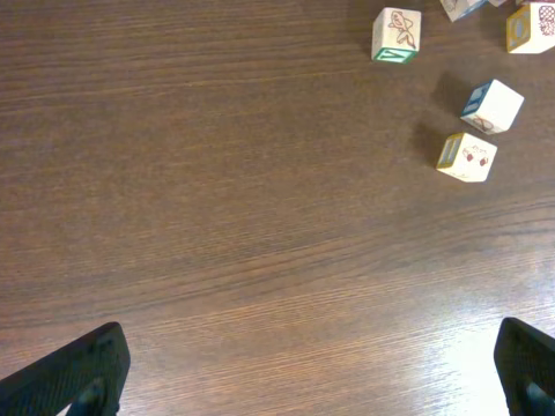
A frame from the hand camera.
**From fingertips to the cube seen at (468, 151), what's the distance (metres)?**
0.247 m

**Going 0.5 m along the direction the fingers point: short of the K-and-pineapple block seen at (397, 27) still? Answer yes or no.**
No

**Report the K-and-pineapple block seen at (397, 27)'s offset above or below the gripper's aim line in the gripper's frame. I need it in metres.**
Up 0.071 m

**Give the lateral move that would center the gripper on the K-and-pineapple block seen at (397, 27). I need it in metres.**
Right 0.063 m

